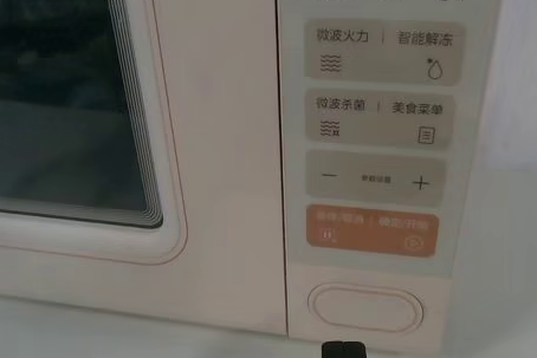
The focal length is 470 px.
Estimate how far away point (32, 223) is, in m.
0.249
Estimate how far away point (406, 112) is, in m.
0.181
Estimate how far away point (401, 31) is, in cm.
16.7
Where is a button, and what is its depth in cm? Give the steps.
Location: (389, 311)
Endpoints: (309, 301), (422, 315)
Apparent span = sqrt((422 - 309)^2 + (315 - 301)^2) = 114 px
Real span: about 5.7 cm
Distance = focal length * real span / apparent span = 470 * 5.7 / 114 = 23.5 cm
